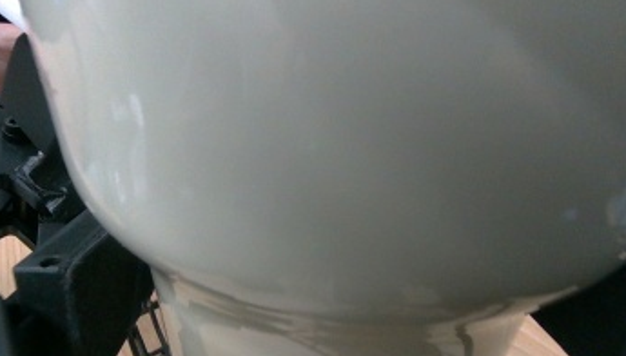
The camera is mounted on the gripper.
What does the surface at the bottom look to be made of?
It looks like light-coloured wood.

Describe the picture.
A glossy, pale object with a rounded lower edge fills most of the close-up view, with black gripper parts at the left and a light wood-look surface beneath.

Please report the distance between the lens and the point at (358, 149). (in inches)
Somewhere near 1.8 in.

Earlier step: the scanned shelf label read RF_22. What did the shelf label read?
RF_22

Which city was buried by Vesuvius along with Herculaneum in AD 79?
Pompeii was buried by the eruption of Vesuvius in AD 79.

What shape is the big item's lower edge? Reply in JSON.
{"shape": "curved"}

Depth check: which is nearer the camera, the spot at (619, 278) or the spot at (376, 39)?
The spot at (376, 39) is nearer the lens.

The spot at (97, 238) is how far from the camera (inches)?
I'd estimate 2.5 in.

